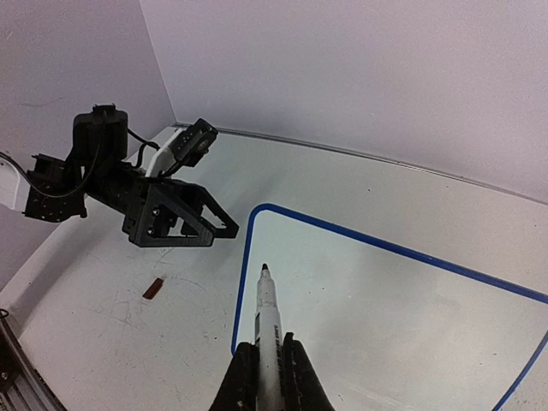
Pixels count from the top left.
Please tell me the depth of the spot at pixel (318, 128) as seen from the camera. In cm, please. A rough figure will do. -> 68 centimetres.
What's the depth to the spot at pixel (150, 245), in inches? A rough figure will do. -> 11 inches.
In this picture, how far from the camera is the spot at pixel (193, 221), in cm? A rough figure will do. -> 28 centimetres.
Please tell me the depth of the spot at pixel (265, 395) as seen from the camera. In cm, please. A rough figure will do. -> 7 centimetres.
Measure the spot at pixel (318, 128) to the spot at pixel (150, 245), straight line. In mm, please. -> 519 millimetres.
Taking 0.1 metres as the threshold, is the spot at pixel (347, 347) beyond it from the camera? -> Yes.
